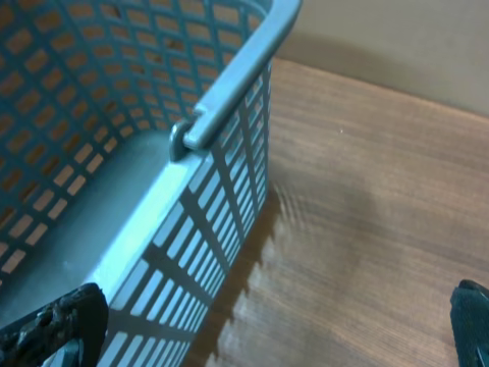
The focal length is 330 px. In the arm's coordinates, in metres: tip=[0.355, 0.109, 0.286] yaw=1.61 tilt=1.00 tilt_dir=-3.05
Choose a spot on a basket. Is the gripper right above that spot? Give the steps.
Basket: pixel (112, 90)
Going straight down, the gripper lands at: (300, 360)
Offset right in the picture ≈ -0.224 m
Offset up in the picture ≈ 0.290 m
Picture right, in the arm's axes = (cos(yaw), sin(yaw)) = (cos(1.61), sin(1.61)) = (-0.039, 0.999)
Picture up, in the arm's axes = (-sin(yaw), cos(yaw)) = (-0.999, -0.039)
Move = offset right × picture right + offset up × picture up = -0.224 × (-0.039, 0.999) + 0.290 × (-0.999, -0.039) = (-0.281, -0.235) m
Goal = tip + move = (0.355, 0.109) + (-0.281, -0.235) = (0.074, -0.126) m
Length of the move = √((-0.281)² + (-0.235)²) = 0.366 m
Lined up (within 0.02 m)? 0.366 ≥ 0.02, so no
